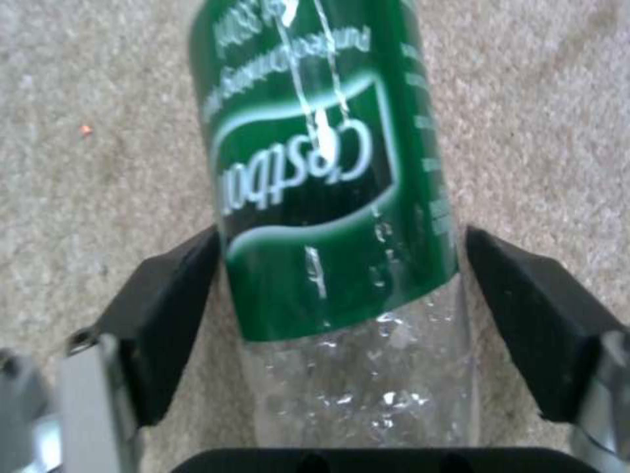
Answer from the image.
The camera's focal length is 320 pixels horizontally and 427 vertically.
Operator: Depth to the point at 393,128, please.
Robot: I'd say 9.5 centimeters.
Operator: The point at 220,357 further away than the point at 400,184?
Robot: Yes.
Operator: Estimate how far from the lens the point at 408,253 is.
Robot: 9.4 centimeters or so.
